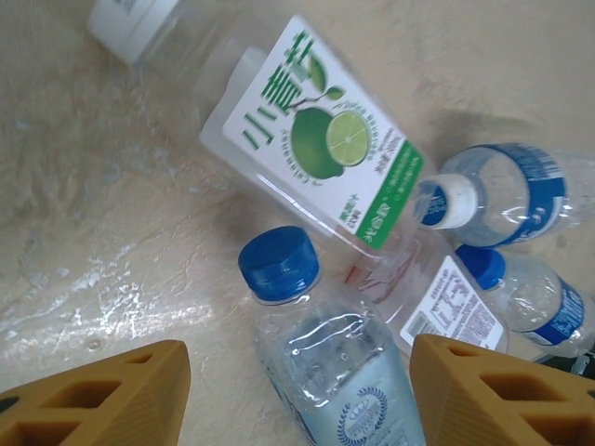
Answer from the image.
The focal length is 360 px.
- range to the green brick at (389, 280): not in frame
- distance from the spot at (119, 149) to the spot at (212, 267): 6.5 centimeters
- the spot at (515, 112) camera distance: 28.7 centimeters
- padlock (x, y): can't see any padlock
